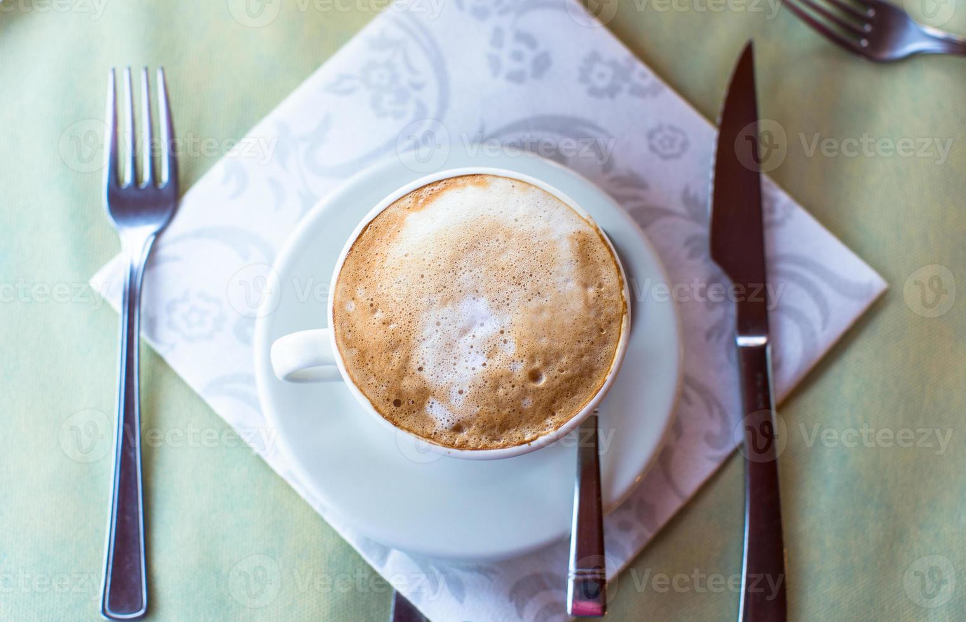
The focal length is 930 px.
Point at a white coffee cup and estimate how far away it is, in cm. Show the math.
Position in the image: (331, 367)
Edges: (274, 347), (630, 315)
Size in pixels = sqrt((630 - 274)^2 + (347 - 315)^2) = 357 px
Actual size: about 11.5 cm
Depth = focal length * actual size / size in pixels = 930 * 11.5 / 357 = 30.0 cm
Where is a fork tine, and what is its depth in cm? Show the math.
Position in the image: (166, 133)
Edges: (161, 66), (176, 190)
Size in pixels = sqrt((176 - 161)^2 + (190 - 66)^2) = 125 px
Actual size: about 5.0 cm
Depth = focal length * actual size / size in pixels = 930 * 5.0 / 125 = 37.2 cm
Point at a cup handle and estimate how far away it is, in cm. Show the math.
Position in the image: (304, 357)
Edges: (272, 353), (335, 361)
Size in pixels = sqrt((335 - 272)^2 + (361 - 353)^2) = 64 px
Actual size: about 2.0 cm
Depth = focal length * actual size / size in pixels = 930 * 2.0 / 64 = 29.1 cm
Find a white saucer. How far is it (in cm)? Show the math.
Position in the image: (435, 480)
Edges: (258, 381), (669, 414)
Size in pixels = sqrt((669 - 258)^2 + (414 - 381)^2) = 412 px
Actual size: about 14.5 cm
Depth = focal length * actual size / size in pixels = 930 * 14.5 / 412 = 32.7 cm
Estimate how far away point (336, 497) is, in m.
0.322
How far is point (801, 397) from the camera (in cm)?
35.9
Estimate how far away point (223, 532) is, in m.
0.357
